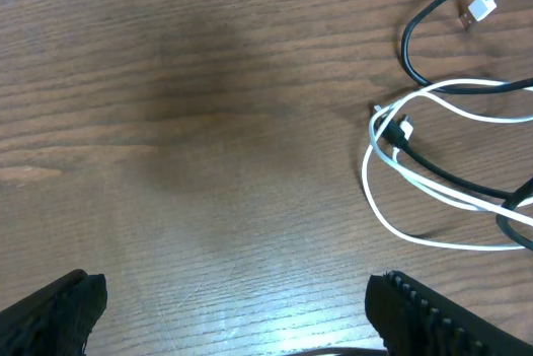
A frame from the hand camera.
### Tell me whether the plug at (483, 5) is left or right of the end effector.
Right

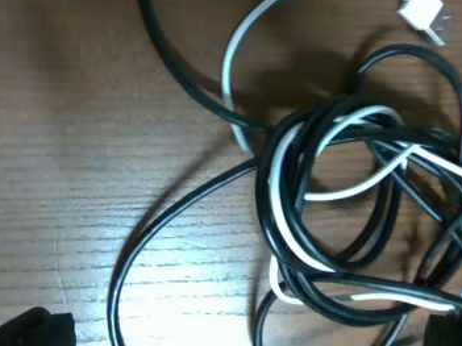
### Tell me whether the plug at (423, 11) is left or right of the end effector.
Right

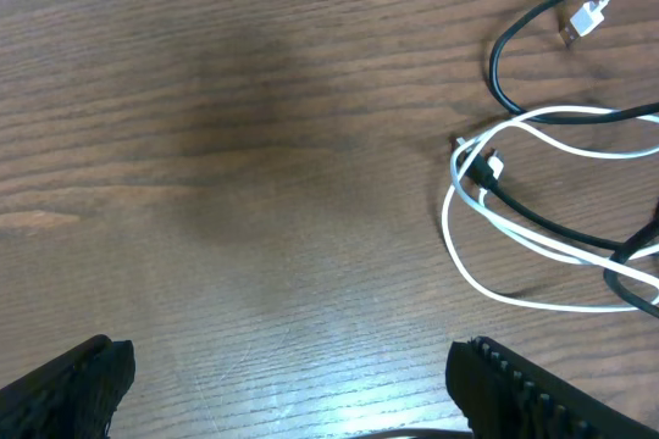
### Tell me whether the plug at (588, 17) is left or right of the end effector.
Right

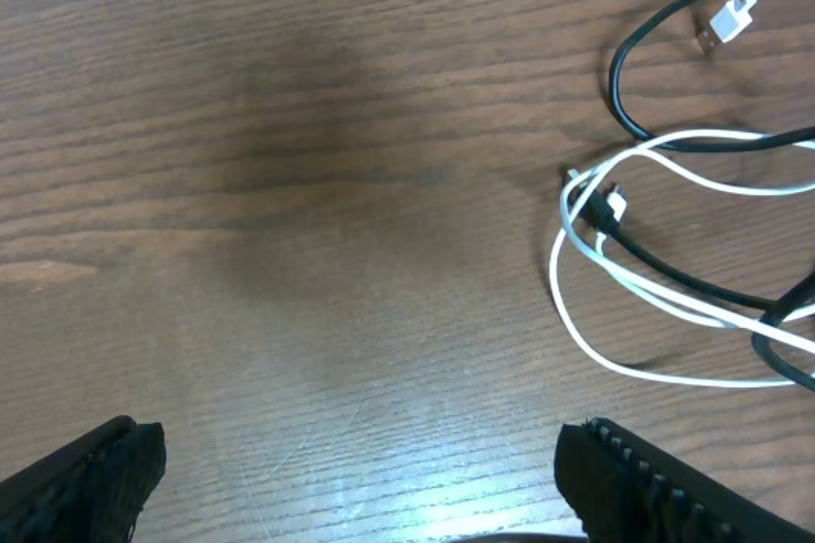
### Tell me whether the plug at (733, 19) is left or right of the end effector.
Right

